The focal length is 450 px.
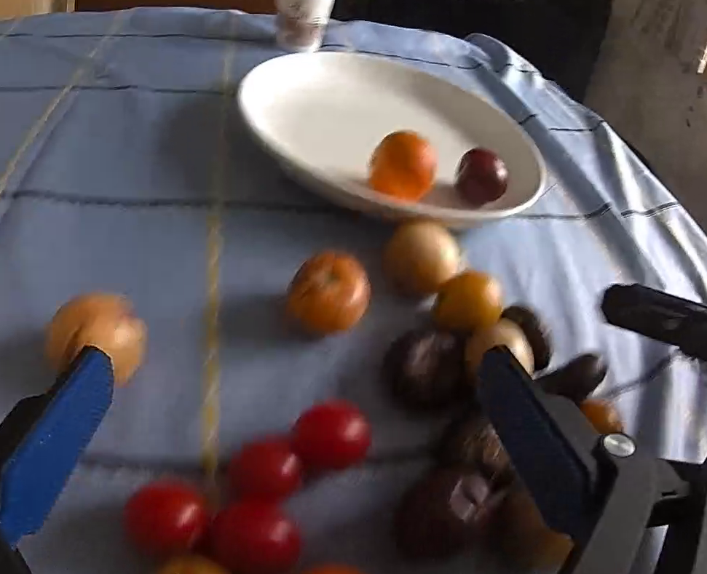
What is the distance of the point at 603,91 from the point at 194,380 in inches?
73.50

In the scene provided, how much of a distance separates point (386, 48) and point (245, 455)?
1.881ft

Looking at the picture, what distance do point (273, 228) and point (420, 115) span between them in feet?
0.764

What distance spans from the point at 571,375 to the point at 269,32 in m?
0.535

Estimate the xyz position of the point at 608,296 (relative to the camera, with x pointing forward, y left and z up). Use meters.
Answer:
(0.184, -0.119, -0.008)

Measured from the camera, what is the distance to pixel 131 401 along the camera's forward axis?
17.8 centimetres

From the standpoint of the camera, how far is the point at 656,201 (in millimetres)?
429

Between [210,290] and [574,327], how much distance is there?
233mm

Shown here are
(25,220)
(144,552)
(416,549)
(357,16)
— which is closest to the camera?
(144,552)

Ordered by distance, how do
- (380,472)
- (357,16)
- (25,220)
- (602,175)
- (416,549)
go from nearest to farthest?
1. (416,549)
2. (380,472)
3. (25,220)
4. (602,175)
5. (357,16)

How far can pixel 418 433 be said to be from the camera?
0.206 m

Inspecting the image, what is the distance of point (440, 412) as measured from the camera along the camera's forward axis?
216mm

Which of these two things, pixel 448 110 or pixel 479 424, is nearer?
pixel 479 424

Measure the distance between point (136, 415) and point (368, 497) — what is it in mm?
106

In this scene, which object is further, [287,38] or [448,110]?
[287,38]

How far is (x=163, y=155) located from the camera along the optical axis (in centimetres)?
29.5

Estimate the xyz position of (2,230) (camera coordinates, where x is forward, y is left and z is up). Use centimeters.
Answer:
(21.2, 21.3, 2.8)

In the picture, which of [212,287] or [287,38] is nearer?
[212,287]

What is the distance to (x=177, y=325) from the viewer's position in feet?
0.691

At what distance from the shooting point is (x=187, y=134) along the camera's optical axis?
0.319 metres

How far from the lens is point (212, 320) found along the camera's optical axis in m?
0.218

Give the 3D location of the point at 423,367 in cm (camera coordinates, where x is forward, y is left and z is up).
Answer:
(20.8, -3.3, -3.8)

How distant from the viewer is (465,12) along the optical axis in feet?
3.904
